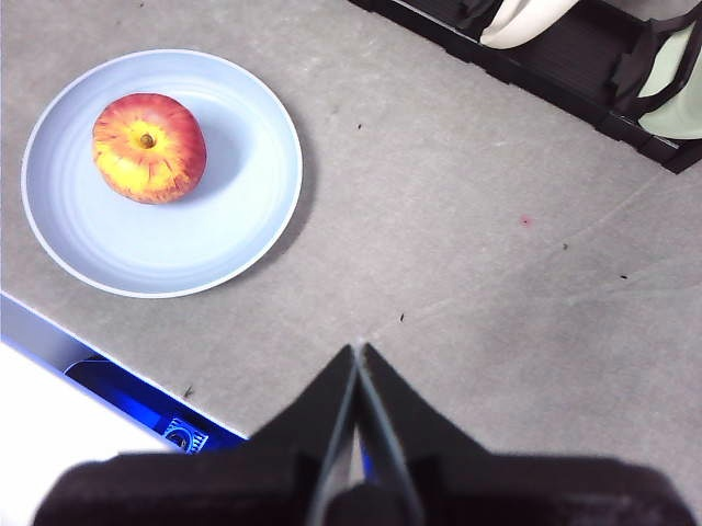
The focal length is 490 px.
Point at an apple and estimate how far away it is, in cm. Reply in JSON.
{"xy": [149, 147], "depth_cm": 31.0}
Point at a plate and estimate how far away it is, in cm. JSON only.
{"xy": [210, 236], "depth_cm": 36.9}
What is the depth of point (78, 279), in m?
0.36
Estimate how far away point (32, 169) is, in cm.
35.4
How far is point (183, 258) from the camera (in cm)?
36.1
